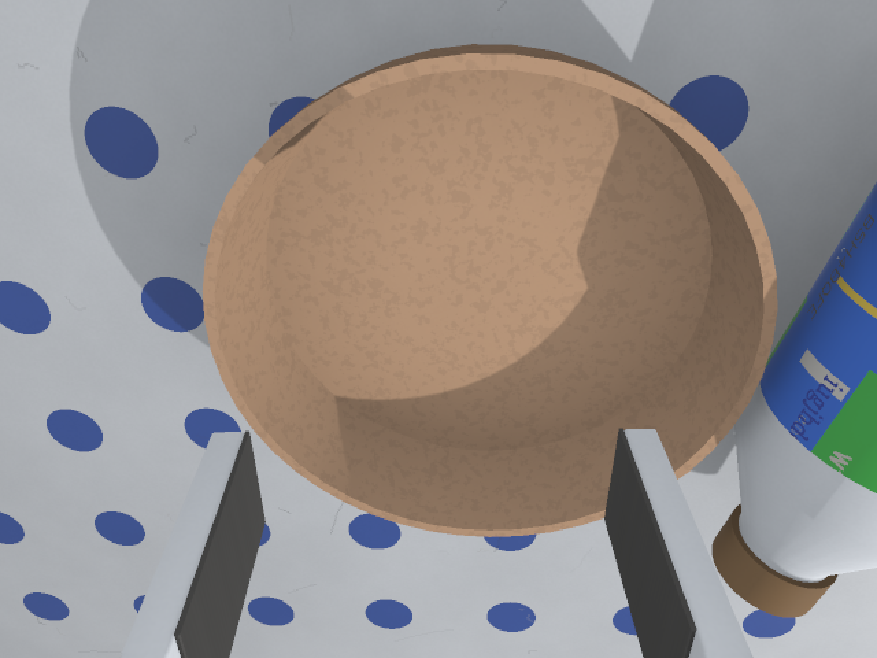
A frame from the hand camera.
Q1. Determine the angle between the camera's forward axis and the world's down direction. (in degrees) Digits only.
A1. 34

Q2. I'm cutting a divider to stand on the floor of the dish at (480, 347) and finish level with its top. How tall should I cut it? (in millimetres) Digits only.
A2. 28

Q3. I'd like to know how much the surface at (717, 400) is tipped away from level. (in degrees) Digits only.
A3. 85

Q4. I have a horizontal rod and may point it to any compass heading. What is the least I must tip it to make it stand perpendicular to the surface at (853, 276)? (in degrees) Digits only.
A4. 5

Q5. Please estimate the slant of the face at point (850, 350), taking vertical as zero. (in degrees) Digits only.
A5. 25

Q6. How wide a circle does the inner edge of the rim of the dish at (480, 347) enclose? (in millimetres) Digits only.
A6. 126

